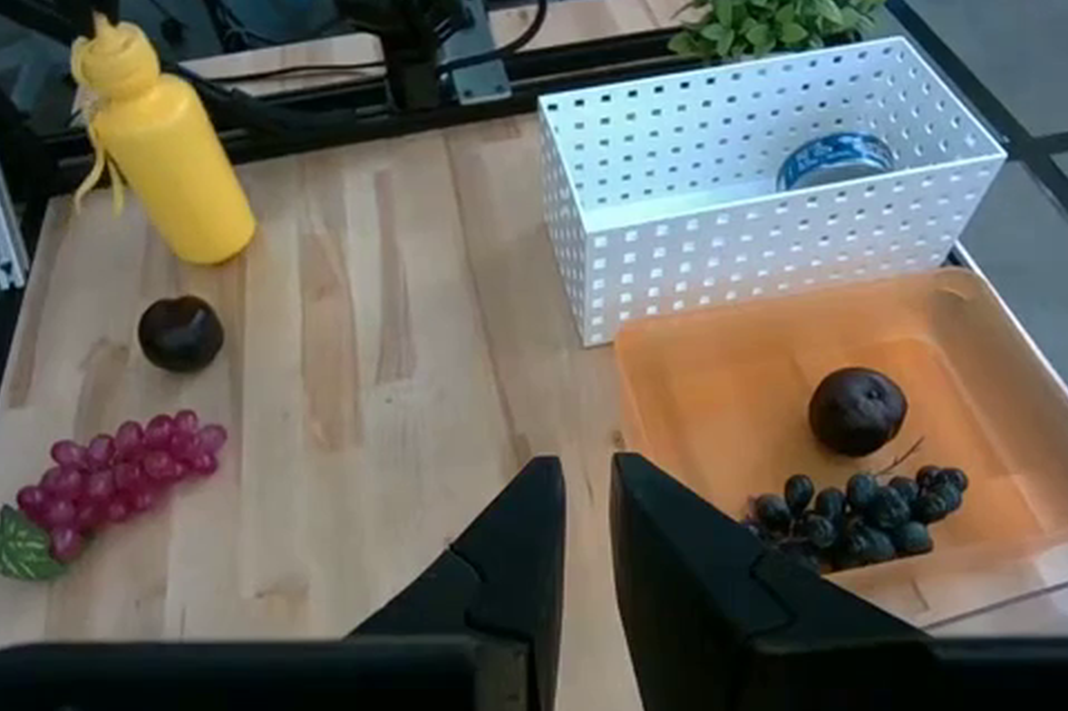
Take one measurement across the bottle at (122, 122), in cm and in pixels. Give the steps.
Real span ~ 18.0 cm
Opposite edges: (82, 38), (190, 261)
Apparent span = sqrt((190 - 82)**2 + (261 - 38)**2) = 248 px
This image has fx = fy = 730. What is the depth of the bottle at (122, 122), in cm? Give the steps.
Distance = focal length * real span / apparent span = 730 * 18.0 / 248 = 53.0 cm
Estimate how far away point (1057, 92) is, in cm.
201.6
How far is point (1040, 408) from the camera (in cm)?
45.1
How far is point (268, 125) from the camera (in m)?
0.66
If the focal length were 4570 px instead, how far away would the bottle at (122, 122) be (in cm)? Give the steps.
Distance = focal length * real span / apparent span = 4570 * 18.0 / 248 = 331.7 cm
